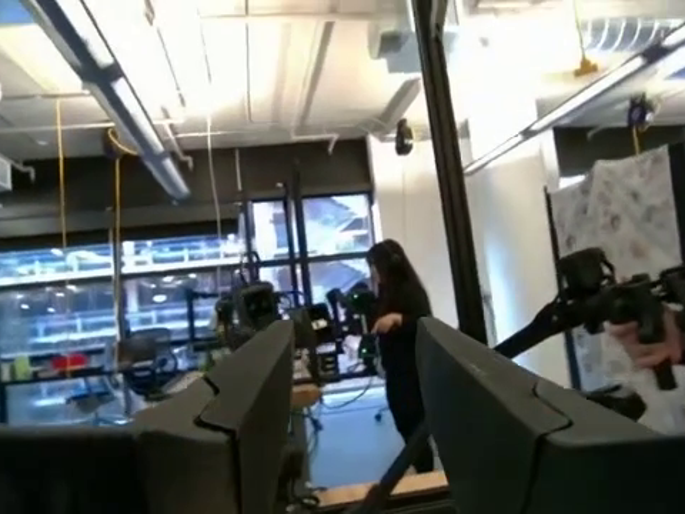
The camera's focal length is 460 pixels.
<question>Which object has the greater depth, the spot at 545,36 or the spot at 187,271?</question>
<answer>The spot at 187,271.</answer>
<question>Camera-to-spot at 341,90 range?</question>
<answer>Approx. 13.4 ft.</answer>
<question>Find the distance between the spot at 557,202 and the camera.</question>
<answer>Approx. 10.8 ft.</answer>
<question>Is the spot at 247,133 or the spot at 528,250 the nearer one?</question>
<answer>The spot at 528,250.</answer>
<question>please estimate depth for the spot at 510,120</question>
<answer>Approx. 13.9 ft.</answer>
